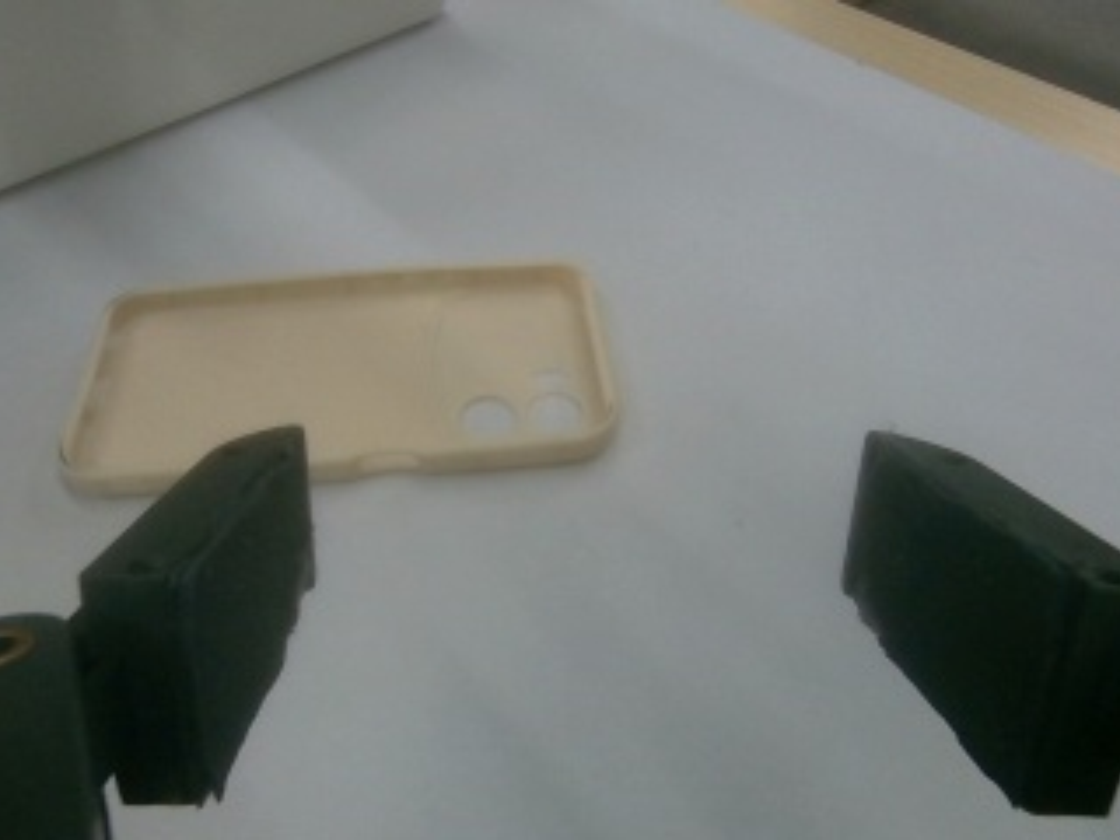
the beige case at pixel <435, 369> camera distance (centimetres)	25.2
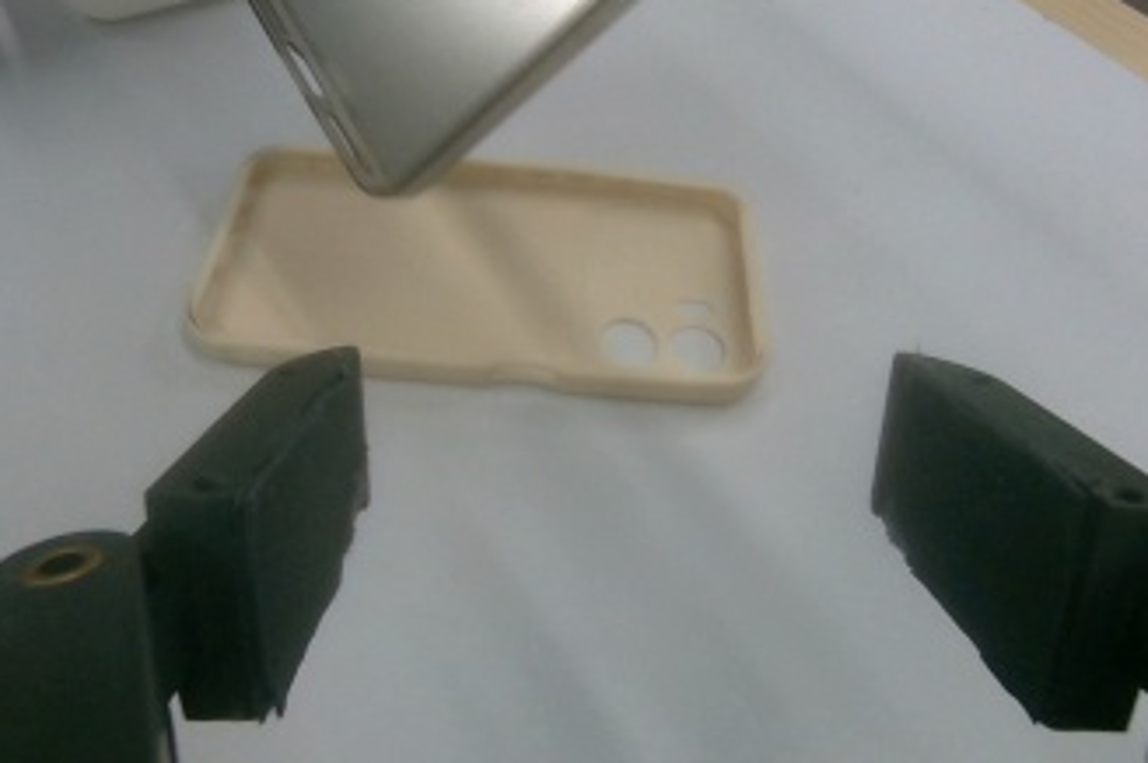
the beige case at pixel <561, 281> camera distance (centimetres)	24.0
